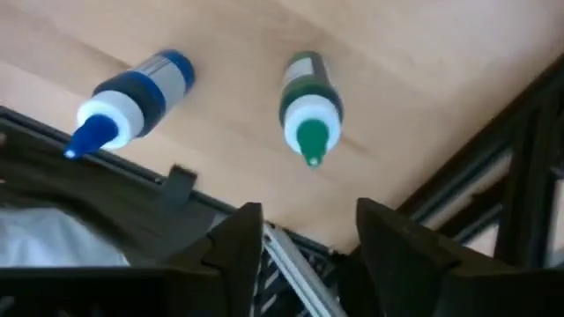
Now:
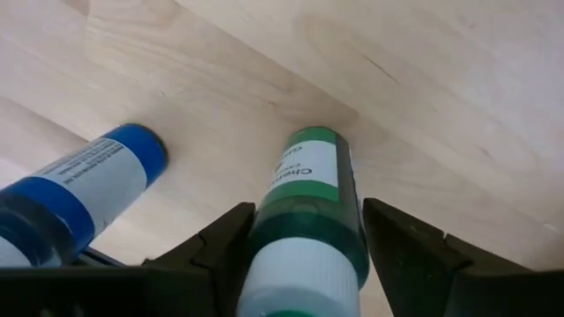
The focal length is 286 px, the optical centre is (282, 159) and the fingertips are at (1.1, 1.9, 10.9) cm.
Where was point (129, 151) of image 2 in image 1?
[174, 64]
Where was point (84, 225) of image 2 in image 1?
[163, 102]
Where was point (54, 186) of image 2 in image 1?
[143, 76]
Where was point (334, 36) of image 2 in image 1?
out of view
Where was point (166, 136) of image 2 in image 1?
[194, 58]
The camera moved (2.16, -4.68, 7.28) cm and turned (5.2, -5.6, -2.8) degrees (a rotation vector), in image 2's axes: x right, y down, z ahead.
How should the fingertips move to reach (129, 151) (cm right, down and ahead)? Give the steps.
Same point in image 1: (174, 64)
Lens distortion: small
Corrected for the turn = (174, 64) rotated by (-5.2, 5.6, 2.8) degrees = (211, 90)
Disparity in x = 211 - 129 = 82 px
Pixels from centre = 211 - 282 = -71 px
Depth = (focal length * move right - pixels from centre * move ahead) / disparity = (286 * 2.16 - (-71) * 7.28) / 82 = (617.76 - (-516.88)) / 82 = 1134.64 / 82 = 13.8 cm
Right of the camera = (x - centre x) * depth / focal length = (129 - 282) * 13.8 / 286 = -7.4 cm
Down from the camera = (y - centre y) * depth / focal length = (151 - 159) * 13.8 / 286 = -0.4 cm
Offset = (right, down, depth) - fingertips = (-7.4, -0.4, 13.8) - (1.1, 1.9, 10.9) = (-8.5, -2.3, 2.9) cm
Would closing now pinch that exact spot? no
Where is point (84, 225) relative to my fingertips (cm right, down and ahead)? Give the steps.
Same point in image 1: (163, 102)
Lens distortion: small
Corrected for the turn = (163, 102) rotated by (-5.2, 5.6, 2.8) degrees = (198, 125)
Disparity in x = 198 - 84 = 114 px
Pixels from centre = 198 - 282 = -84 px
Depth = (focal length * move right - pixels from centre * move ahead) / disparity = (286 * 2.16 - (-84) * 7.28) / 114 = (617.76 - (-611.52)) / 114 = 1229.28 / 114 = 10.8 cm
Right of the camera = (x - centre x) * depth / focal length = (84 - 282) * 10.8 / 286 = -7.5 cm
Down from the camera = (y - centre y) * depth / focal length = (225 - 159) * 10.8 / 286 = 2.5 cm
Offset = (right, down, depth) - fingertips = (-7.5, 2.5, 10.8) - (1.1, 1.9, 10.9) = (-8.6, 0.6, -0.1) cm
Would closing now pinch that exact spot? no
